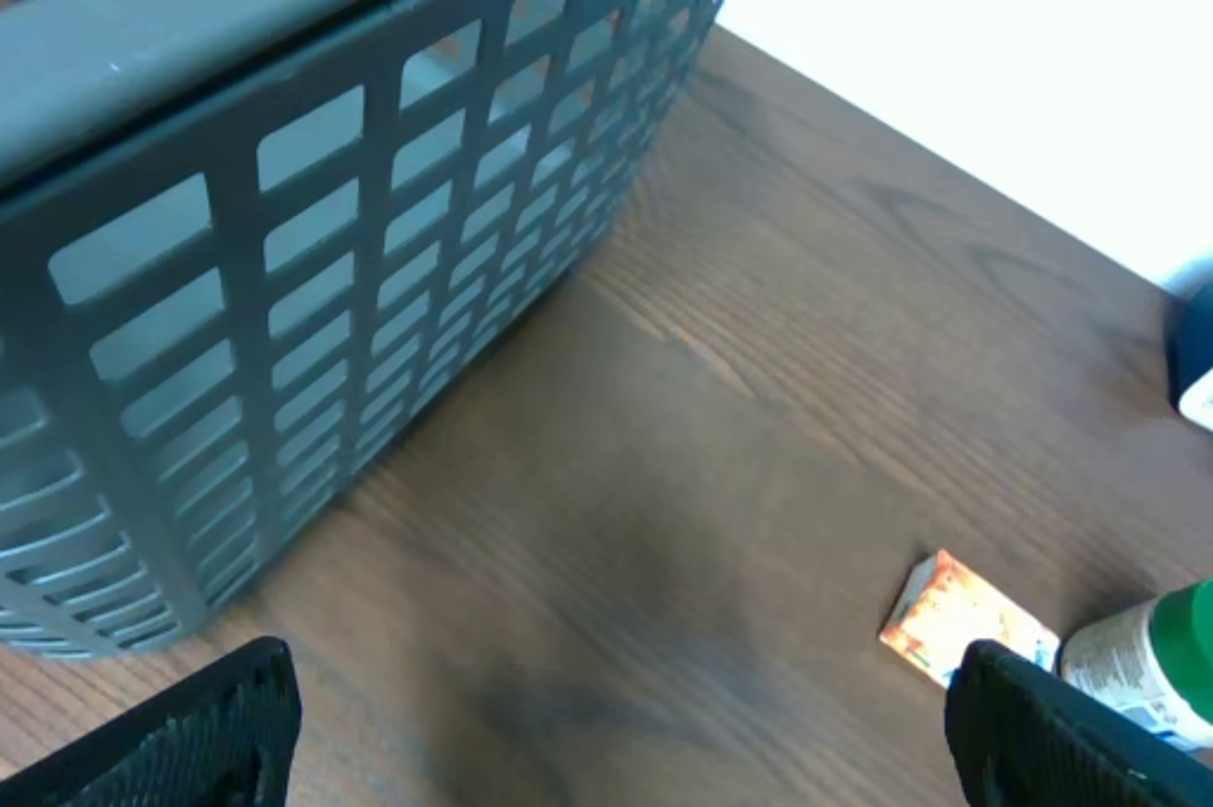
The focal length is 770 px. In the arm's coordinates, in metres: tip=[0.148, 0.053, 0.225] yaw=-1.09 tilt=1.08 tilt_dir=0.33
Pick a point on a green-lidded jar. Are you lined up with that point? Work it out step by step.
Green-lidded jar: at (1199, 661)
Where the gripper would land if lowered straight down: below the picture
Offset right in the picture: about 0.304 m
Offset up in the picture: about 0.072 m
Picture right, in the arm's axes = (cos(yaw), sin(yaw)) = (cos(-1.09), sin(-1.09)) = (0.462, -0.887)
Picture up, in the arm's axes = (-sin(yaw), cos(yaw)) = (0.887, 0.462)
Move = offset right * picture right + offset up * picture up = 0.304 * (0.462, -0.887) + 0.072 * (0.887, 0.462) = (0.204, -0.236) m
New position = tip + move = (0.148, 0.053) + (0.204, -0.236) = (0.352, -0.183) m
Distance to move = sqrt(0.204^2 + (-0.236)^2) = 0.312 m
Lined up (within 0.02 m)? 0.312 >= 0.02, so no
